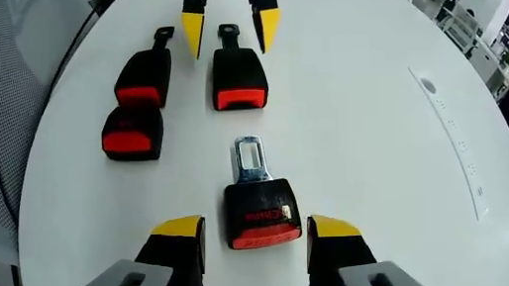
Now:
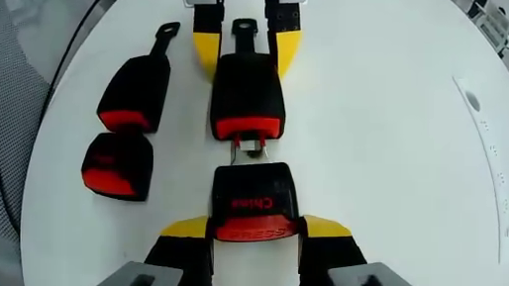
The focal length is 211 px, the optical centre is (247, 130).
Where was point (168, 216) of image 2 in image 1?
[179, 171]
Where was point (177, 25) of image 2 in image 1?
[172, 28]
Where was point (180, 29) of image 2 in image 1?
[175, 31]
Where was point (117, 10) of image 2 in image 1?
[113, 12]
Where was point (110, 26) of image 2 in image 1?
[106, 28]
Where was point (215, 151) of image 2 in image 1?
[215, 124]
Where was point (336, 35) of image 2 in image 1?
[303, 36]
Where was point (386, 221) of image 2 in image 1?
[357, 169]
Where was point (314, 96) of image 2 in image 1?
[288, 80]
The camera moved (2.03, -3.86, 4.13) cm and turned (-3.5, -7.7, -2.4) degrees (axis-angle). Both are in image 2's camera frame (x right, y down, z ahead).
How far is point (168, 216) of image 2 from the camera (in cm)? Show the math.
Match in image 1: (179, 171)
Lens distortion: too large to triangulate
Depth by eye ≈ 13.1 cm
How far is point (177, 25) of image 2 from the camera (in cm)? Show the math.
Match in image 1: (172, 28)
Lens distortion: too large to triangulate
Depth by eye ≈ 23.1 cm
